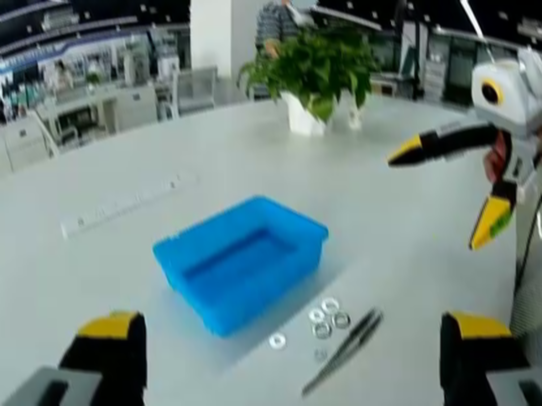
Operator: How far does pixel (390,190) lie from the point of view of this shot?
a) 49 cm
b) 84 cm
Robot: a)
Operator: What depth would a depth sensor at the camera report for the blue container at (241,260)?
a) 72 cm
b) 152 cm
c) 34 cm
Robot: c)
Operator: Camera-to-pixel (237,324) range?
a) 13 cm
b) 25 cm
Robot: b)
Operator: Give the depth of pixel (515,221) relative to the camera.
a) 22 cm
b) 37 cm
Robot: b)
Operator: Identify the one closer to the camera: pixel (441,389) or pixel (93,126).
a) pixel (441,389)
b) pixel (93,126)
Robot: a)
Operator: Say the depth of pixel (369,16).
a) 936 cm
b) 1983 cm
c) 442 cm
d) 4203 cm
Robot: c)
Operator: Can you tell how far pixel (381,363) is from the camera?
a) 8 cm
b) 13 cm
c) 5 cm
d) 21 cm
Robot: d)
